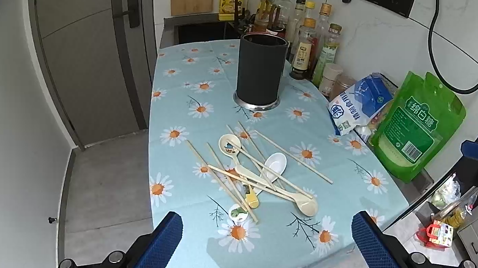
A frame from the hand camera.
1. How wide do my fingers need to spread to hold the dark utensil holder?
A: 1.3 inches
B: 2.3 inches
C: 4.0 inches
C
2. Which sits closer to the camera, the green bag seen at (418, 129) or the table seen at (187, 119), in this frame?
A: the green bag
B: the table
A
